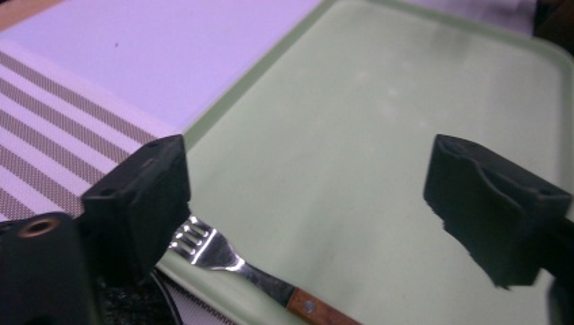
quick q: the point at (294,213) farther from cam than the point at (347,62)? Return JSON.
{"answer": false}
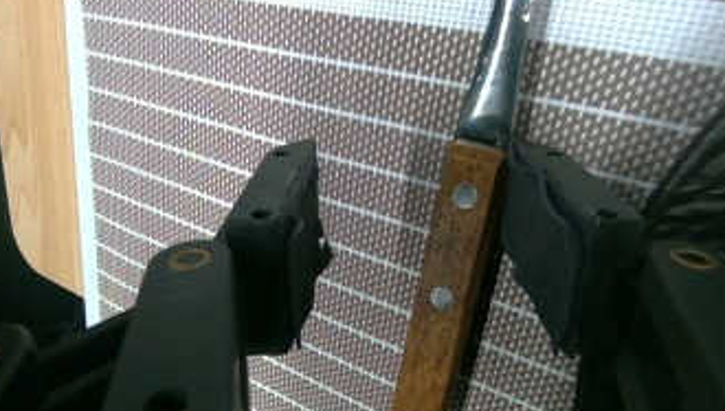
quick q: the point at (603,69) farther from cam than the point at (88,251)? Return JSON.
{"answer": false}
